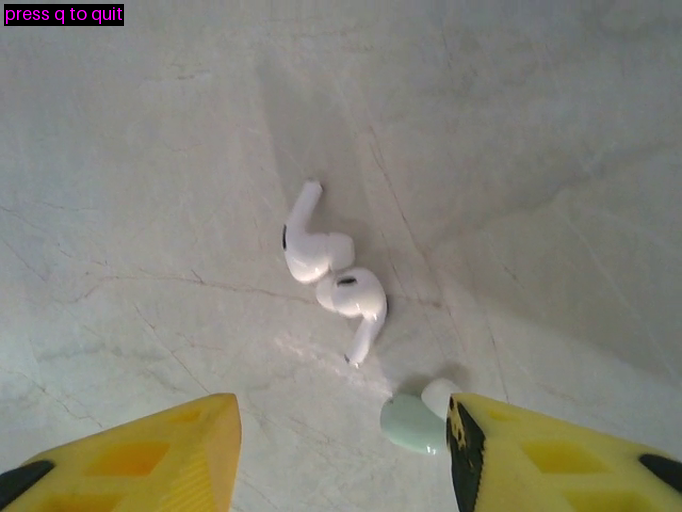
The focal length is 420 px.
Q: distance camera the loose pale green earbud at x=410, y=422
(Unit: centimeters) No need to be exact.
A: 13
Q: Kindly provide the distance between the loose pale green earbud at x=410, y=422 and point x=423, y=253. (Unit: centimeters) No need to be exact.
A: 5
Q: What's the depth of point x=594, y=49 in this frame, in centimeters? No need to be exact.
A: 10
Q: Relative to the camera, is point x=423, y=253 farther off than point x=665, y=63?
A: Yes.
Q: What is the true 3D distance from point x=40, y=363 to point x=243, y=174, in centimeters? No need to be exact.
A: 18
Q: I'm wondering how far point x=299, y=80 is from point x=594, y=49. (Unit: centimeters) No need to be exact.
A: 8
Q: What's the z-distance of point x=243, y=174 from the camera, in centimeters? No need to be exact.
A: 15
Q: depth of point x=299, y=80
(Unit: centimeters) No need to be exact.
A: 14
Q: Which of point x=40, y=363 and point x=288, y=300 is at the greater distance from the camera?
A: point x=40, y=363
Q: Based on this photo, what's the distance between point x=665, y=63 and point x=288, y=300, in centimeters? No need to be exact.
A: 13
